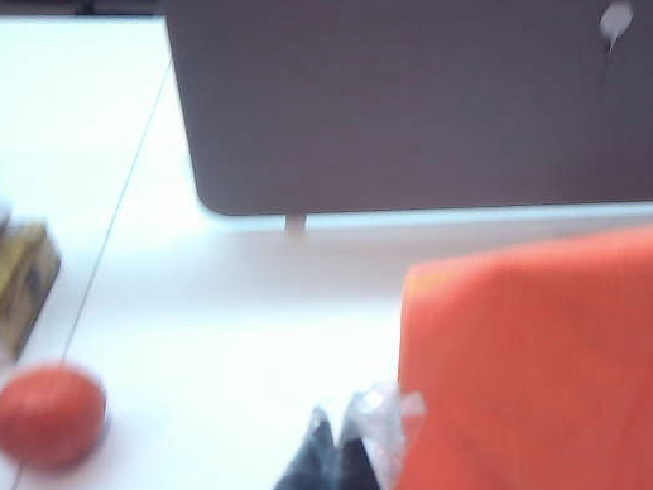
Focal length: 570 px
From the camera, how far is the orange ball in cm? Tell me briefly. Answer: Close to 38.1 cm.
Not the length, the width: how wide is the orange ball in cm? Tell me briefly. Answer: I'd put it at 7.3 cm.
